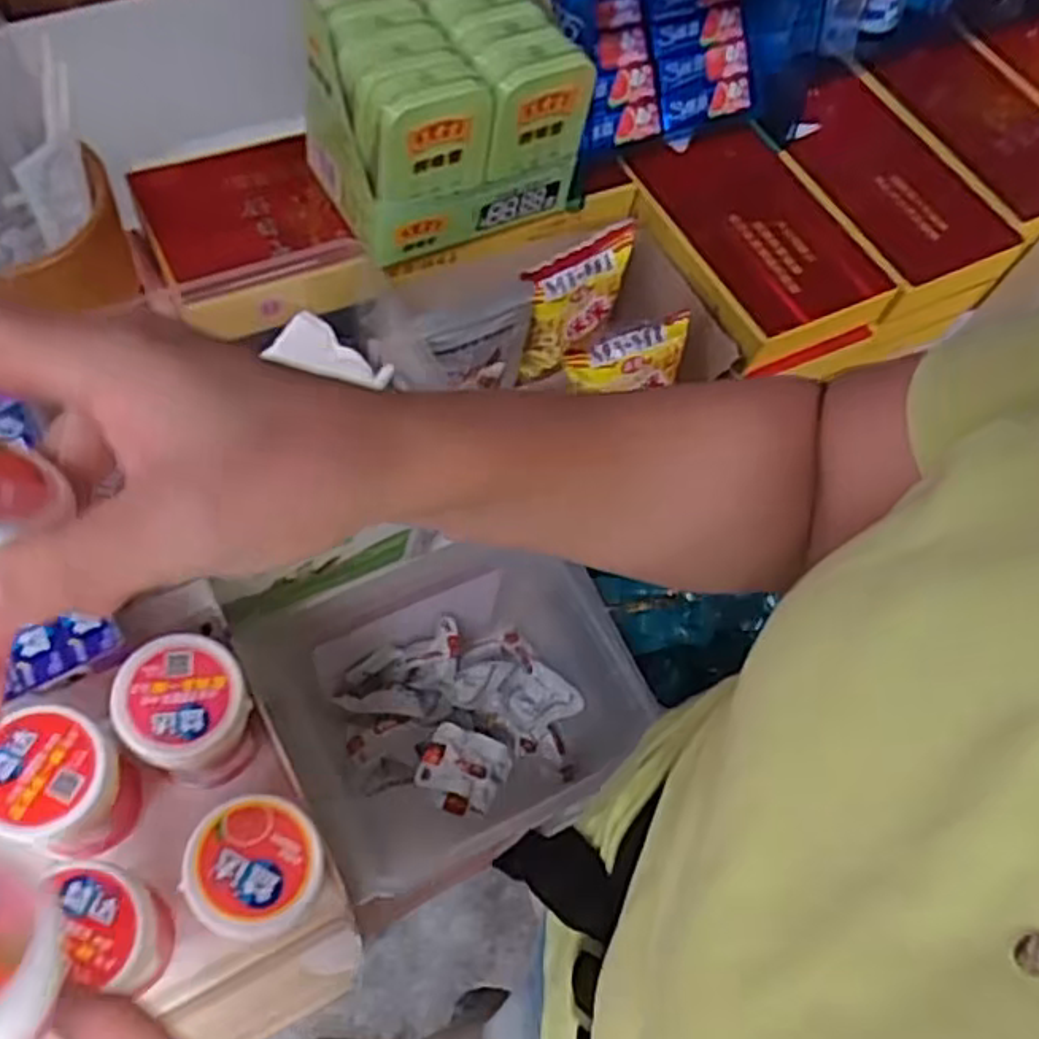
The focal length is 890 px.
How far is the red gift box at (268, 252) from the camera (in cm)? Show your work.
Opposite edges: (152, 301), (365, 254)
True size ≈ 12.3 cm
Apparent size = √((365 − 152)² + (301 − 254)²) = 218 px
Depth = focal length × true size ÷ apparent size = 890 × 12.3 ÷ 218 = 50.2 cm
